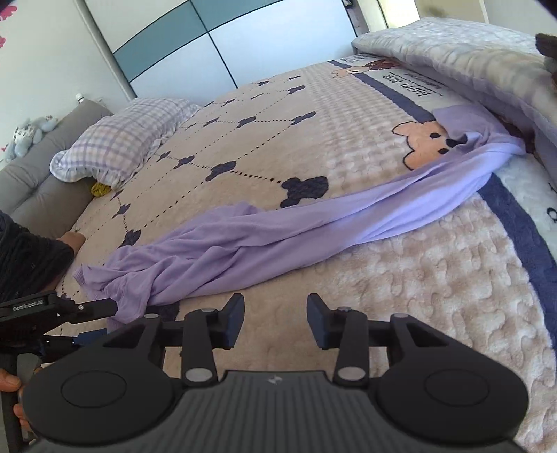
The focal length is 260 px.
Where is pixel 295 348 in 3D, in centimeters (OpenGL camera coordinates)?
(1.4, -7.7, -16.6)

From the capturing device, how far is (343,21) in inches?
45.36

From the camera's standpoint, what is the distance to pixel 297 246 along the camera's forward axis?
217mm

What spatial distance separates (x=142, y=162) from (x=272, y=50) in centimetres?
113.3

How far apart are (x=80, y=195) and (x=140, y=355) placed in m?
1.063

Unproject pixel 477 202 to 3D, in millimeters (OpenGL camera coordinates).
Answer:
(180, 30, -177)

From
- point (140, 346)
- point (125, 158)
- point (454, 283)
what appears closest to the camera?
point (140, 346)

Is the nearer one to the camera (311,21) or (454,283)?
(454,283)

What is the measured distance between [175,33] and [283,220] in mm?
1806

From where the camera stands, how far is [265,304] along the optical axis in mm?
205

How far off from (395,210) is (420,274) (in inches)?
2.08

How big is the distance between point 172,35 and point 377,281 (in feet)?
6.260

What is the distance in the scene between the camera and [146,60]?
136.6 cm

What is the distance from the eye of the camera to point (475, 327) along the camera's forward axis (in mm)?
119

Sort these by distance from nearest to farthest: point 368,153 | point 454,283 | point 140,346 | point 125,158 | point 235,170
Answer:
1. point 140,346
2. point 454,283
3. point 368,153
4. point 235,170
5. point 125,158

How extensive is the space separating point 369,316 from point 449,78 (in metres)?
0.423

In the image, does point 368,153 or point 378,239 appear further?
point 368,153

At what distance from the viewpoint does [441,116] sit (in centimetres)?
28.7

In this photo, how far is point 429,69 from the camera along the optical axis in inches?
14.70

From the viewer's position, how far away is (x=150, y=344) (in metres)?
0.068

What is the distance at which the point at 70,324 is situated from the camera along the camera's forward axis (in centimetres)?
29.7

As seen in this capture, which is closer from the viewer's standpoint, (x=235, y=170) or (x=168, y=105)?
(x=235, y=170)

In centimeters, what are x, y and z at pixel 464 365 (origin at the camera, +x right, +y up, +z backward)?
(5.1, -3.5, -5.0)
